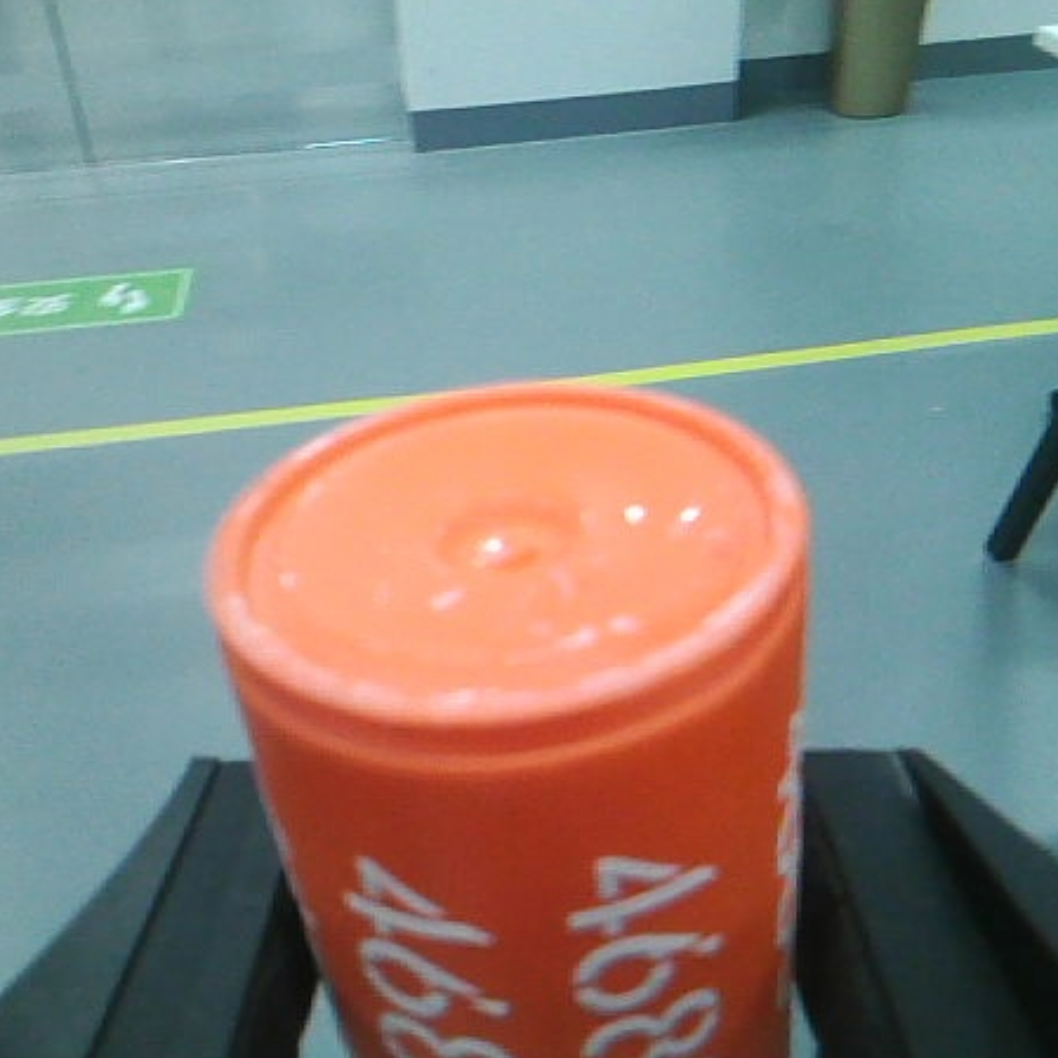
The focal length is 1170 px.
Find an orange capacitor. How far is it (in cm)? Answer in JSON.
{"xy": [531, 769], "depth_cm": 7.3}
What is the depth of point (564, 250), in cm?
272.7
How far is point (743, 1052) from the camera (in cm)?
9.4
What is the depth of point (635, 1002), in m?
0.08
